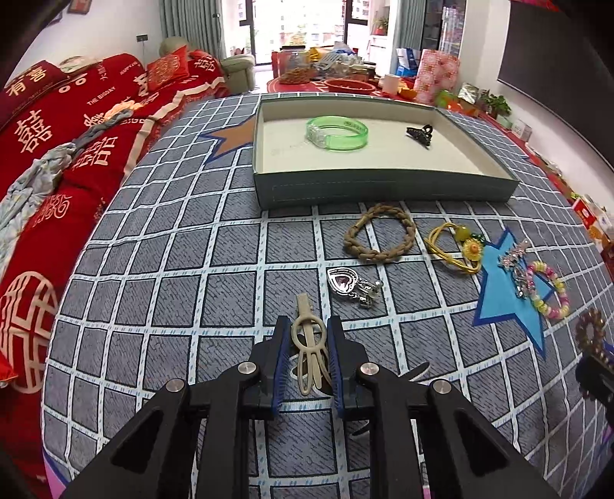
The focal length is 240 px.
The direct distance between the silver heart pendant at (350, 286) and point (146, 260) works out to 15.7 cm.
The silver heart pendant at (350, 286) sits 14.2 cm from the camera.
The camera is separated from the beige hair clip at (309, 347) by 12.0 cm.
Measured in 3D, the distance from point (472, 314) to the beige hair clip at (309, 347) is 11.3 cm.
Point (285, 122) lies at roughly 28.9 cm from the camera.
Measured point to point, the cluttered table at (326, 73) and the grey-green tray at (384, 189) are 114.1 cm apart.
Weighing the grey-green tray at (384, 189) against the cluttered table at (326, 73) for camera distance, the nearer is the grey-green tray.
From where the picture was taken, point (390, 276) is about 14.9 cm away.
